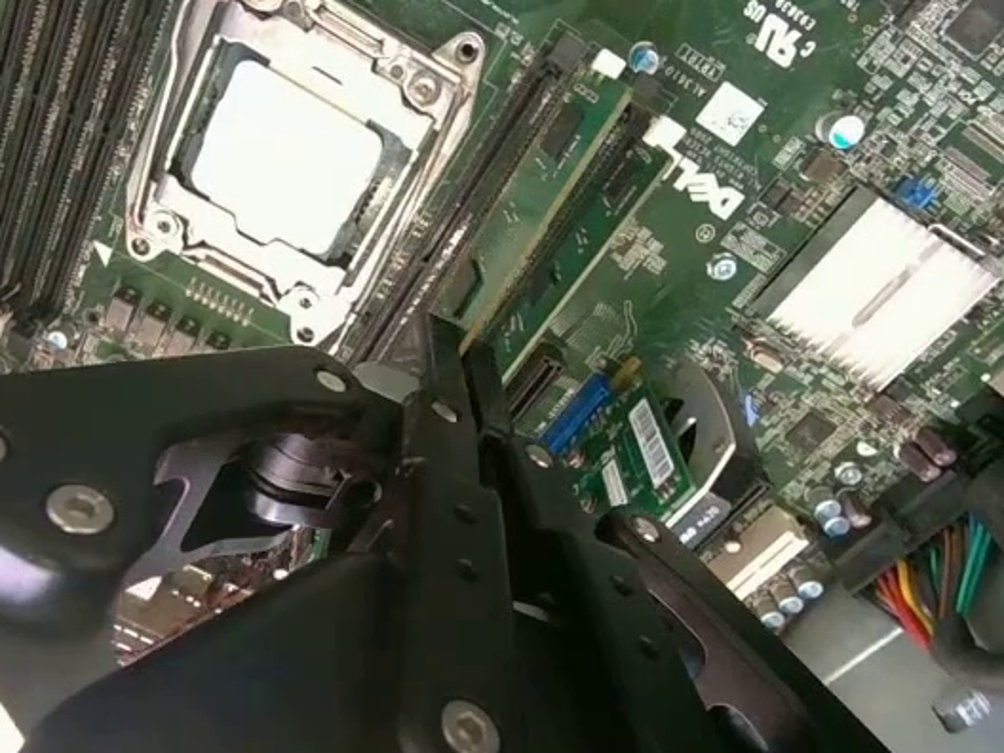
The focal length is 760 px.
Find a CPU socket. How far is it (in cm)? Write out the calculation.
Pixel: (301, 135)
Endpoints: (240, 287), (347, 6)
Size in the image = √((347 − 240)² + (287 − 6)²) = 301 px
Actual size ≈ 8.2 cm
Distance from the camera = focal length × actual size / size in the image = 760 × 8.2 / 301 = 20.7 cm
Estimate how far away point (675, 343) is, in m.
0.23
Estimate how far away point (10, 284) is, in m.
0.23
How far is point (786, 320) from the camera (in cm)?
20.7
